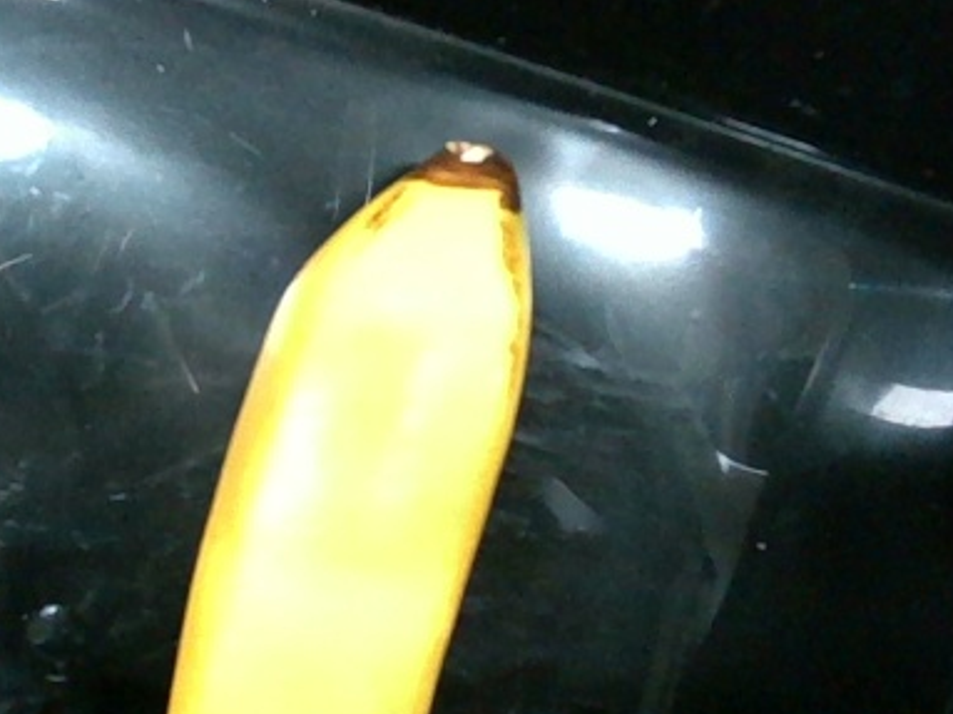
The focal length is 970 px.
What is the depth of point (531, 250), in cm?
15.0
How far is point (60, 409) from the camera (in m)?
0.15
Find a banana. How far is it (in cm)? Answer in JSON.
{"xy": [344, 541], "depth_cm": 11.7}
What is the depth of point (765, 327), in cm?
15.3
